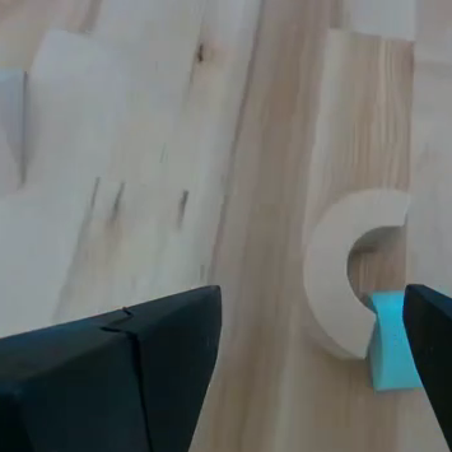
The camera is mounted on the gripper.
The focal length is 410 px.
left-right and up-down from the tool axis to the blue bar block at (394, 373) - right by 31 mm, then down by 39 mm
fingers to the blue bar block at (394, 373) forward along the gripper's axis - 21 mm
